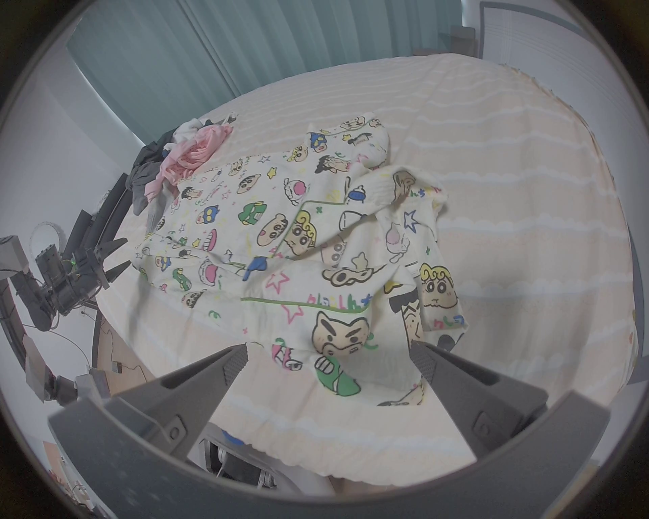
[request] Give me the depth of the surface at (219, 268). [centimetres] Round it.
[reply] Approximately 21 centimetres.
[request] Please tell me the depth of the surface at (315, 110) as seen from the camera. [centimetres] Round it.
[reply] The depth is 38 centimetres.
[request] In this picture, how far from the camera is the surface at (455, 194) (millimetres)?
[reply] About 185 millimetres from the camera.
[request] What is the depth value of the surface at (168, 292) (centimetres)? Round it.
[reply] Roughly 25 centimetres from the viewpoint.
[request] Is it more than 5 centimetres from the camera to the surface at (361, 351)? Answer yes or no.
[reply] Yes
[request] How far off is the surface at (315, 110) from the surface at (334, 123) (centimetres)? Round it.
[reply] It comes to 12 centimetres.
